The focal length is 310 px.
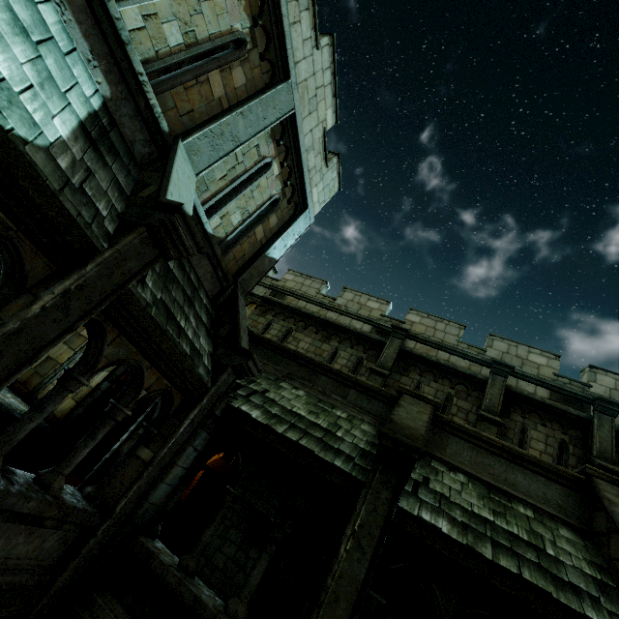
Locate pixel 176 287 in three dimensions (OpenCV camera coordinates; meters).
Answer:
(-2.21, -0.36, 5.14)

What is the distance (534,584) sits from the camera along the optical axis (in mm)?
4074

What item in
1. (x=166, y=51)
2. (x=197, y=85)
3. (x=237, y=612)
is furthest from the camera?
(x=197, y=85)

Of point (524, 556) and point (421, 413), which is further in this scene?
point (421, 413)

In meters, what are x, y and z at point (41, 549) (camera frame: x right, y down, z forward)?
(-3.52, 3.15, 4.06)

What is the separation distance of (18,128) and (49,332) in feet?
5.99

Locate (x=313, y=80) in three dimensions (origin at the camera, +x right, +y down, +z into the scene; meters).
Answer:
(0.11, -5.61, 7.59)

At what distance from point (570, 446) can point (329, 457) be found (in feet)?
27.1

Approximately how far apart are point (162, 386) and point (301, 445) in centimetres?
256

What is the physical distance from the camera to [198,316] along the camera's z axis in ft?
19.6

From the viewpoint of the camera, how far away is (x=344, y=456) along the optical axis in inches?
212

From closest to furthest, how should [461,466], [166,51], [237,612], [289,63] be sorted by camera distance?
[237,612] < [166,51] < [461,466] < [289,63]

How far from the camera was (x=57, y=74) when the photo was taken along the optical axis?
320cm

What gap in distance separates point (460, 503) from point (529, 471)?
1934 mm

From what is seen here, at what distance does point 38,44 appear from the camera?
300 cm

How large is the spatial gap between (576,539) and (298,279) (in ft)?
39.1

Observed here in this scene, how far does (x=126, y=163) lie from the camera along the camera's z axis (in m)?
4.28

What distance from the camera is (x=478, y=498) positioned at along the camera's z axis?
5367 mm

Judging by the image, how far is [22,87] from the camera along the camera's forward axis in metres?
2.69

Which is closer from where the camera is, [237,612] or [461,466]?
[237,612]

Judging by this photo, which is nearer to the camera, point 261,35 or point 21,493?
point 21,493

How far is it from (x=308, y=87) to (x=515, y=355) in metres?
10.5

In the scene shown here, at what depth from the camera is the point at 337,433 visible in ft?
19.6
